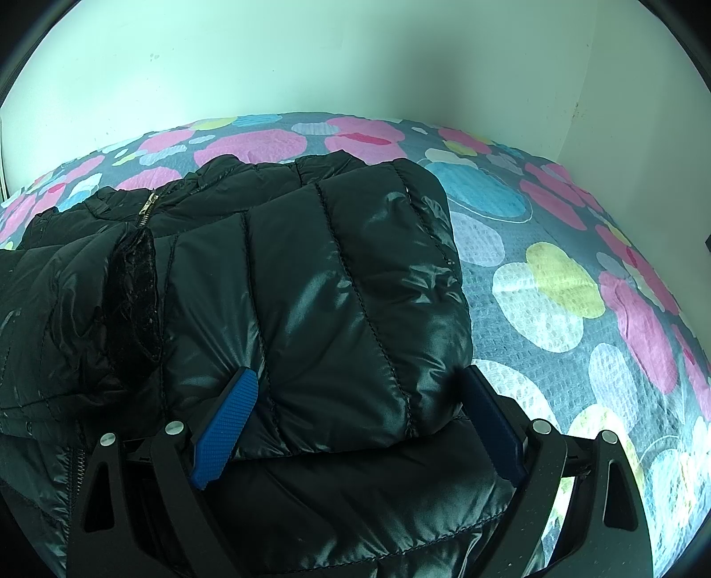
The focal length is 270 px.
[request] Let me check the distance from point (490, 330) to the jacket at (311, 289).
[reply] Roughly 11.1 centimetres
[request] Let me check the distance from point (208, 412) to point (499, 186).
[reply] Roughly 40.2 centimetres
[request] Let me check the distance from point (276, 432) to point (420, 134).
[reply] Roughly 51.4 centimetres
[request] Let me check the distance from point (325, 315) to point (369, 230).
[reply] Roughly 4.7 centimetres
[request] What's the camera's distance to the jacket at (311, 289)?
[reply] Roughly 12.2 centimetres
